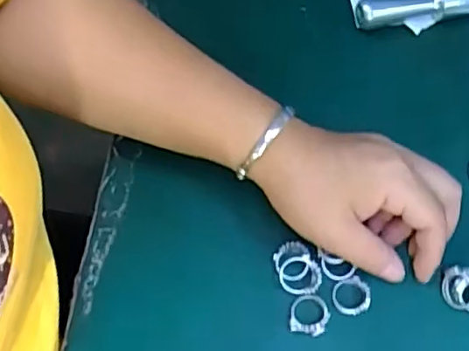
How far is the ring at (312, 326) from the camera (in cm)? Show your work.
Edge pixels: (312, 294), (312, 336)
Real size ≈ 2.4 cm
Apparent size = 336 - 294 = 42 px
Focal length ≈ 580 px
Depth = focal length × real size / apparent size = 580 × 2.4 / 42 = 33.1 cm
